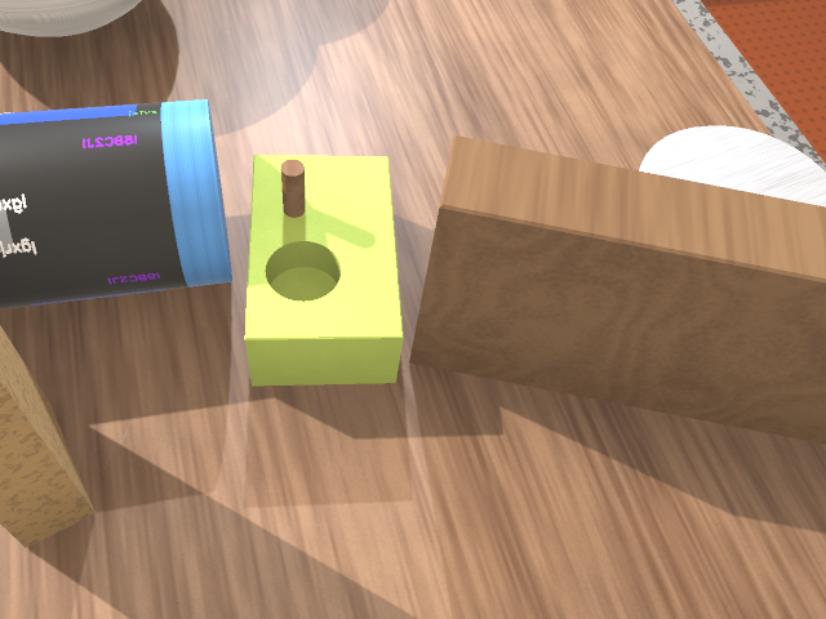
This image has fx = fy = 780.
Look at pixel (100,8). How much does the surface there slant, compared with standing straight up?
Roughly 28°.
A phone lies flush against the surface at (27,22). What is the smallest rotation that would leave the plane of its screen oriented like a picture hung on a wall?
Roughly 31°.
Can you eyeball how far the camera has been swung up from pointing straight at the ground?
Roughly 34°.
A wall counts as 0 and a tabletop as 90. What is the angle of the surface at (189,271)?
Roughly 4°.
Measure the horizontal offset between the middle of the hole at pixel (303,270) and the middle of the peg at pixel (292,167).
Roughly 1 in.
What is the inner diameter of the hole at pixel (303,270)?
Roughly 1 in.
